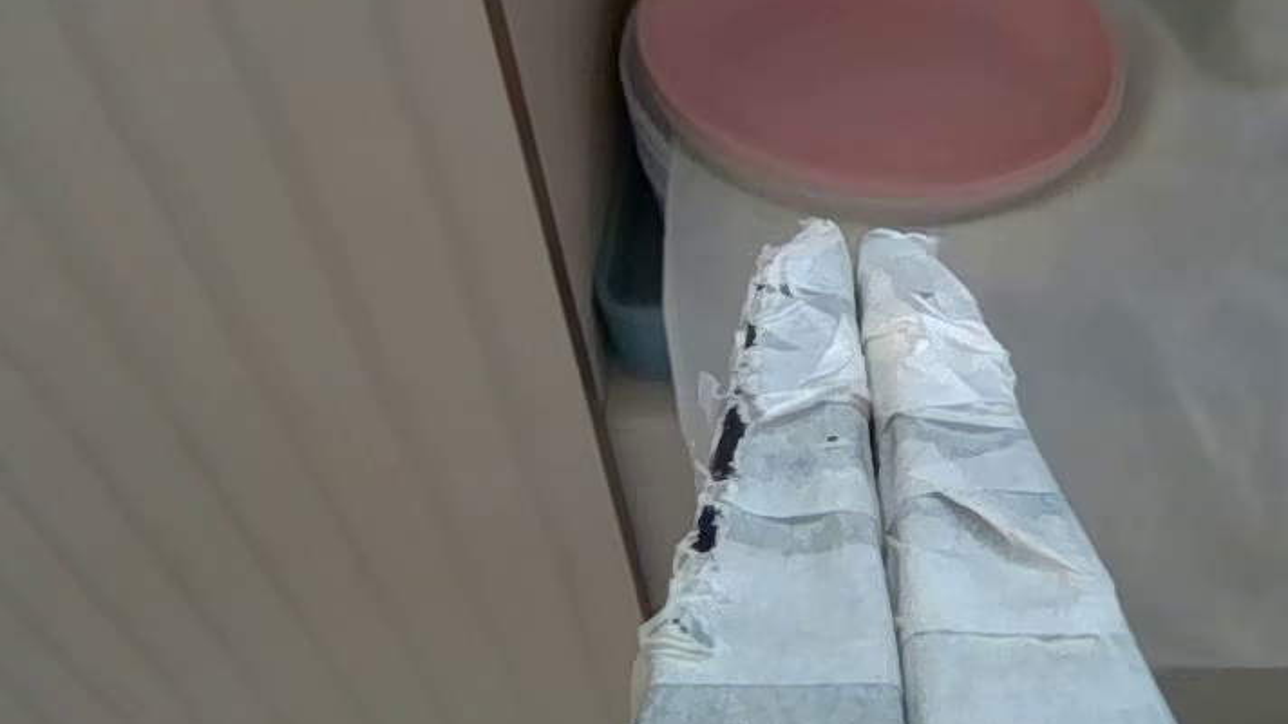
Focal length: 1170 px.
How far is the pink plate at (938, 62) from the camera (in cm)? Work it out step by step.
True size ≈ 19.4 cm
Opposite edges: (636, 26), (1121, 84)
Size in the image = √((1121 - 636)² + (84 - 26)²) = 488 px
Depth = focal length × true size / size in the image = 1170 × 19.4 / 488 = 46.5 cm
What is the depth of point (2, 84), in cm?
33.0
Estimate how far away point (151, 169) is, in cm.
34.9
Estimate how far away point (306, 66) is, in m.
0.324
